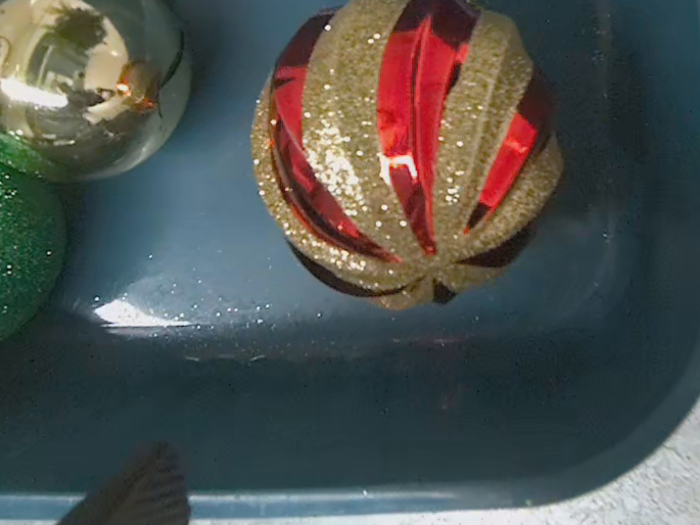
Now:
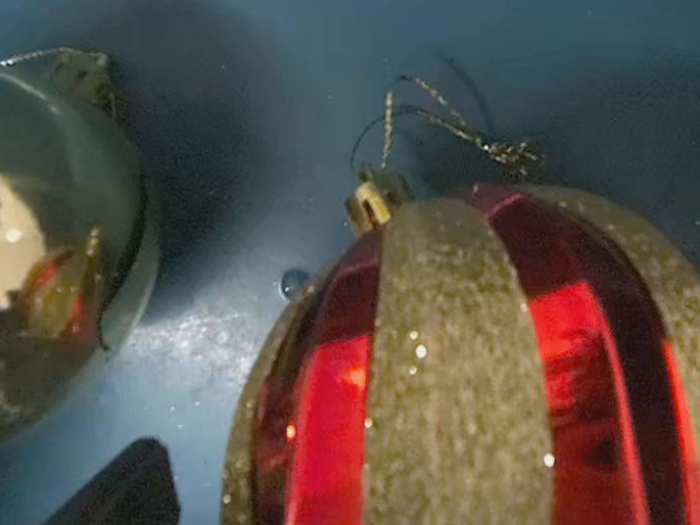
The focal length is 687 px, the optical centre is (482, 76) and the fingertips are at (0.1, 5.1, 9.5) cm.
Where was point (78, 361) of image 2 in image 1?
[146, 121]
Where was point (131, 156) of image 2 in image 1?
[176, 21]
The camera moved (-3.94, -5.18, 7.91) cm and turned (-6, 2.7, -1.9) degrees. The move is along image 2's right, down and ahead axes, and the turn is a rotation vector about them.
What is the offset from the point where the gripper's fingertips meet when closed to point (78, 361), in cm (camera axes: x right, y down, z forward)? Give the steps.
Match in image 1: (146, 121)
Lens distortion: small
With the camera's turn undone = (146, 121) rotated by (6, -2.7, 1.9) degrees = (105, 37)
Disparity in y = 37 - 361 = -324 px
Pixels from centre = 37 - 76 = -39 px
Depth = (focal length * move down - pixels from centre * move ahead) / disparity = (687 * (-5.18) - (-39) * 7.91) / (-324) = (-3558.66 - (-308.49)) / (-324) = -3250.17 / (-324) = 10.0 cm
Right of the camera ≈ -5.9 cm
Down from the camera ≈ 3.8 cm
Offset = (right, down, depth) - fingertips = (-5.9, 3.8, 10.0) - (0.1, 5.1, 9.5) = (-6.0, -1.3, 0.5) cm
Between the fingers? no
